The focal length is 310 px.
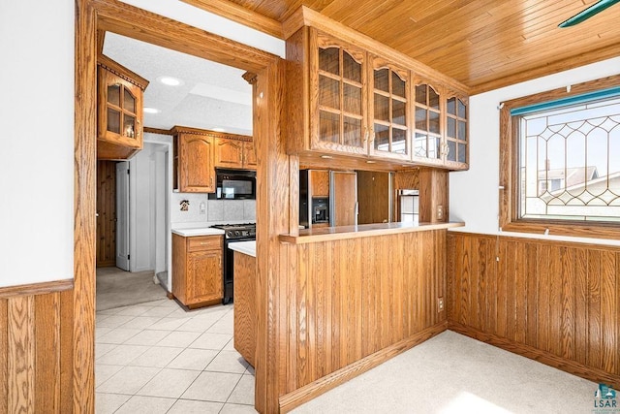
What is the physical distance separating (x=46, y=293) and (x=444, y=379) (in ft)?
8.18

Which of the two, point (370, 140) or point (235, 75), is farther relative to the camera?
point (235, 75)

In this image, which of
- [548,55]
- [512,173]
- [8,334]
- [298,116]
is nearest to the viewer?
[8,334]

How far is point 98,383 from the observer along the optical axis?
2.25 m

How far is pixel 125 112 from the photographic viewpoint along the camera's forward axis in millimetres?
2398

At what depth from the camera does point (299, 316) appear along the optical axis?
2.04 m

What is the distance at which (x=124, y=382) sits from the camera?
7.47ft

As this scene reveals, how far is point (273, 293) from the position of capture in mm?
1923

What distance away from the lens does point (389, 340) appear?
2613mm

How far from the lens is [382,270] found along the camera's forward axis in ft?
8.36

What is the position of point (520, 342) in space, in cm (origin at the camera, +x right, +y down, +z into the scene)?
(182, 117, 267)

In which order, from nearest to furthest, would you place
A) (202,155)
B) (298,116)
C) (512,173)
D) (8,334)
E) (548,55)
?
(8,334)
(298,116)
(548,55)
(512,173)
(202,155)

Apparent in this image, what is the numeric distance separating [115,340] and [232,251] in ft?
5.21

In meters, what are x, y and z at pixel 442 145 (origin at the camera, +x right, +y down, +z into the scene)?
(1.15, -0.53, 2.70)

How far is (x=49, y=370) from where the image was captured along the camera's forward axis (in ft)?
4.23

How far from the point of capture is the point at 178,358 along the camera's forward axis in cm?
264

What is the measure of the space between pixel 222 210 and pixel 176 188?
2.75ft

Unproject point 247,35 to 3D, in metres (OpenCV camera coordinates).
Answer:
(-0.37, -1.00, 1.81)

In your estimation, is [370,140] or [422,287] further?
[422,287]

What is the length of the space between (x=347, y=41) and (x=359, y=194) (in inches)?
168

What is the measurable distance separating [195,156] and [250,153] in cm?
82

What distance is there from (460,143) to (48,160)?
306 centimetres

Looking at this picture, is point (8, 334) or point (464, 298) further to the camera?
point (464, 298)
